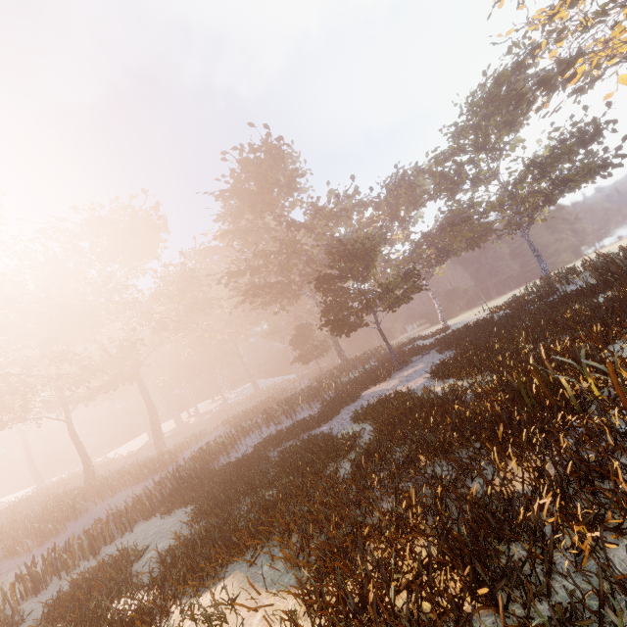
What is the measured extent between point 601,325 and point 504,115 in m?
26.9

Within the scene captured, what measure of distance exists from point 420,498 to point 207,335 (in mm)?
53659

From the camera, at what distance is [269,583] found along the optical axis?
520cm

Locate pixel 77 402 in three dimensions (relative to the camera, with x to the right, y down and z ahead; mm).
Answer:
(-29006, 10915, 38594)

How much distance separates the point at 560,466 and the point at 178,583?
731 centimetres

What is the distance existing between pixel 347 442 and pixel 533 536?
652 cm

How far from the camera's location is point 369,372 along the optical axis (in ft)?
72.0

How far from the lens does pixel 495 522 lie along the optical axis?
3.76 meters

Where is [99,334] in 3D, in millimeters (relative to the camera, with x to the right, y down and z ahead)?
(-28166, 2771, 41250)

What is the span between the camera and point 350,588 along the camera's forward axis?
12.9 ft

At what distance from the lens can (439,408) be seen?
793cm

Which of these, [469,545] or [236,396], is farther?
[236,396]

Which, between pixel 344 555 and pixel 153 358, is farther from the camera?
pixel 153 358

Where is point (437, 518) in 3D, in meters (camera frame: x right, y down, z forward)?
(1.71, 2.84, 4.34)

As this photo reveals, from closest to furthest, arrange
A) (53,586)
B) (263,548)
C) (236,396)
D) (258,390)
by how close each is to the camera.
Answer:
(263,548), (53,586), (258,390), (236,396)

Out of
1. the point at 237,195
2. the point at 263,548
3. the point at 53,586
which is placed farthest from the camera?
the point at 237,195

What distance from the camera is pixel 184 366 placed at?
2520 inches

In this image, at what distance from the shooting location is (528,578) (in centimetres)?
323

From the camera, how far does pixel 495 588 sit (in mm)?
3031

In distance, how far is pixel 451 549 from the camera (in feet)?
12.2

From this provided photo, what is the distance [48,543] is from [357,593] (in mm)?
26214

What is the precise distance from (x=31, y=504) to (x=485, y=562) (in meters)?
43.9

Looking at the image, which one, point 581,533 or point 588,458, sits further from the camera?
point 588,458
